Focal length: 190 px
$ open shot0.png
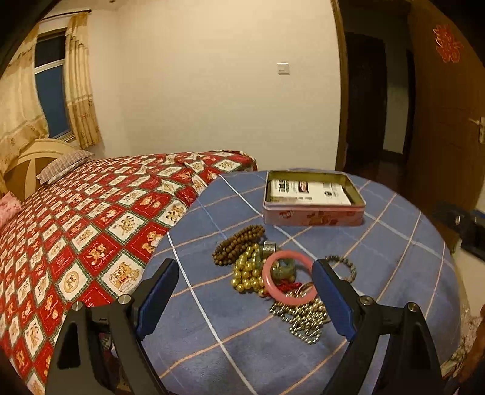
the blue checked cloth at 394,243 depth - 26.3 cm
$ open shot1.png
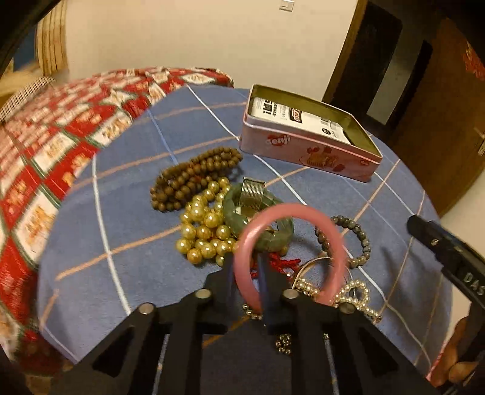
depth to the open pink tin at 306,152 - 21.0 cm
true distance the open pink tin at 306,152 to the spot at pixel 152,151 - 18.1 cm
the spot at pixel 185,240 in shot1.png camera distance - 12.9 cm
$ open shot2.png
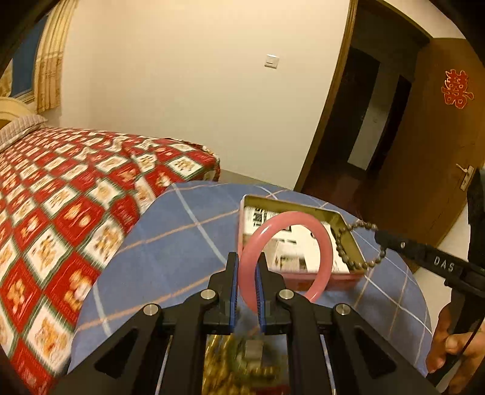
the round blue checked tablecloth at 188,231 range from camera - 27.7 cm
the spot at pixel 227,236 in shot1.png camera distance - 13.6 cm
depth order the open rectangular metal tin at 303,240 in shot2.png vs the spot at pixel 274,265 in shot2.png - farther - the open rectangular metal tin at 303,240 in shot2.png
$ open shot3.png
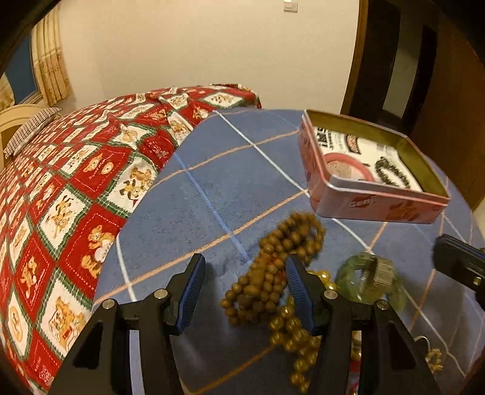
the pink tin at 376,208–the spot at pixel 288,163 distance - 11.2 cm
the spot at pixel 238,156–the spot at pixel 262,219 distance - 8.8 cm
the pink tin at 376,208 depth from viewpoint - 14.9 cm
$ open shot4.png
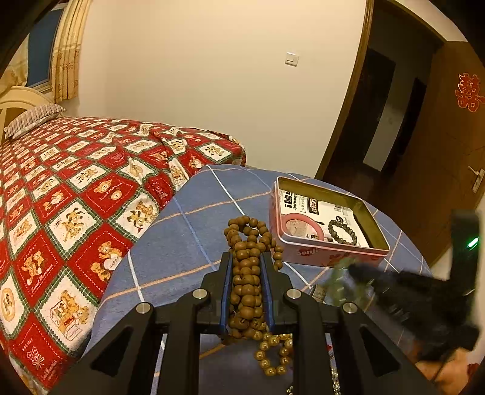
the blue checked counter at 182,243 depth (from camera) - 22.5 cm
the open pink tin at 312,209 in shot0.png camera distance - 31.5 cm
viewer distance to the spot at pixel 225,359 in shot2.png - 14.4 cm
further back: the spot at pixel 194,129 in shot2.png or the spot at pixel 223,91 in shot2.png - the spot at pixel 194,129 in shot2.png
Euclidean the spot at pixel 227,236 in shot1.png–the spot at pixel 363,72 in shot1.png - 318.1 cm
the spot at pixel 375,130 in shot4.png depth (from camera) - 229.0 cm
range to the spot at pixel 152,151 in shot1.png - 18.9 cm
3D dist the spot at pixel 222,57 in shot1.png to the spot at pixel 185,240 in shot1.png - 148.6 cm
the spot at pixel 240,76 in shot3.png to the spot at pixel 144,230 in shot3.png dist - 137.2 cm
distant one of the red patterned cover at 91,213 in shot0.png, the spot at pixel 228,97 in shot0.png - the spot at pixel 228,97 in shot0.png
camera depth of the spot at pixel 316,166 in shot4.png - 140.6 cm
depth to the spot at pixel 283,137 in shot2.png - 130.0 cm
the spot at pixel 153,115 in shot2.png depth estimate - 132.4 cm
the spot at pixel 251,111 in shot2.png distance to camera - 122.2 cm
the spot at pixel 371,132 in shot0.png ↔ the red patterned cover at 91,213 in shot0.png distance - 342.8 cm
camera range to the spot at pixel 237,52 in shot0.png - 111.9 cm
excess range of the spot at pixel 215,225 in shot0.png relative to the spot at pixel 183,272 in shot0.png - 9.2 cm
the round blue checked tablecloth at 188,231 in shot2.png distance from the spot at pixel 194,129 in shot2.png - 131.5 cm
